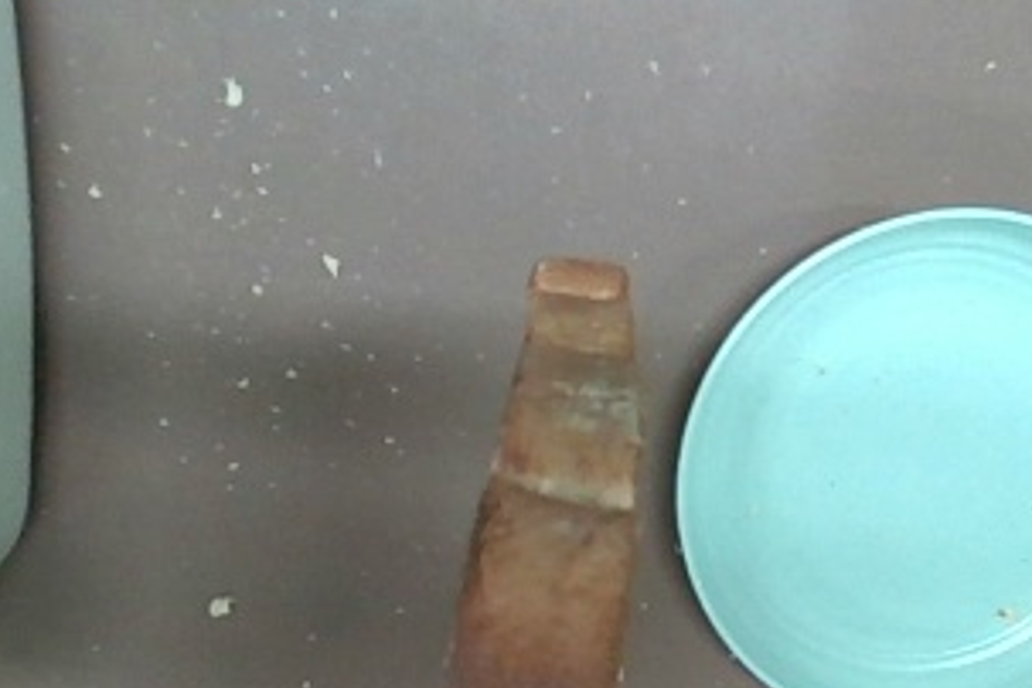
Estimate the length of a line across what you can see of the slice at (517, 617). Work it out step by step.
Actual size ≈ 1.8 cm
Edges: (457, 609), (625, 633)
Size in the image = √((625 - 457)² + (633 - 609)²) = 170 px
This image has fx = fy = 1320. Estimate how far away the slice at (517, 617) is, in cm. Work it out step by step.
Distance = focal length · actual size / size in the image = 1320 · 1.8 / 170 = 14.0 cm
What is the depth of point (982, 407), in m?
0.490
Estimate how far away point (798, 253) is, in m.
0.476
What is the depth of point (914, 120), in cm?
46.8
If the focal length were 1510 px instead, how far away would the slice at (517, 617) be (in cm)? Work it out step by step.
Distance = focal length · actual size / size in the image = 1510 · 1.8 / 170 = 16.0 cm
